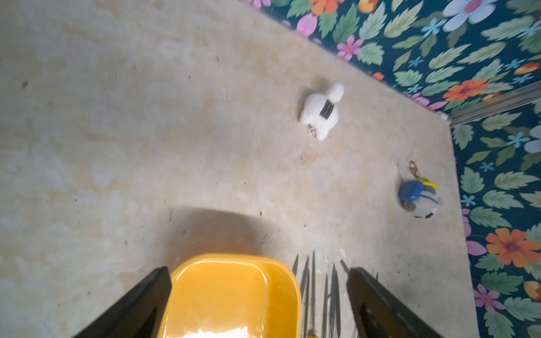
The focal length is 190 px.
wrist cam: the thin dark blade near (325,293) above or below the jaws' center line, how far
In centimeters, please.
23.4 centimetres down
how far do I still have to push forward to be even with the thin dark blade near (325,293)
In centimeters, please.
13.5 centimetres
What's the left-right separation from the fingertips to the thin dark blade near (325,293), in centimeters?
10.6 centimetres right
